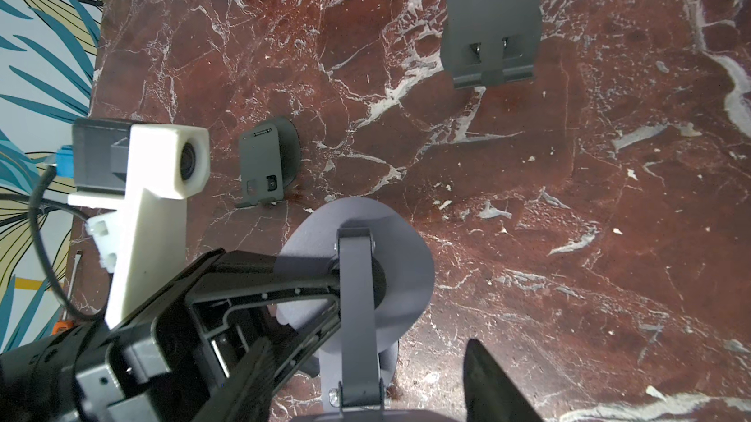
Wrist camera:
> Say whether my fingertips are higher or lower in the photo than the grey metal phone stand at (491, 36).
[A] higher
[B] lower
B
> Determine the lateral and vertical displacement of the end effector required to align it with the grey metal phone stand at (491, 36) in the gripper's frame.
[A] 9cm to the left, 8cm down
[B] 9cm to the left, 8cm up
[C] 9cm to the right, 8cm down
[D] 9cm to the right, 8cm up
D
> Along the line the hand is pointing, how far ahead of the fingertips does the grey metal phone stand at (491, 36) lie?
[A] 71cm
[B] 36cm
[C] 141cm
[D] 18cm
D
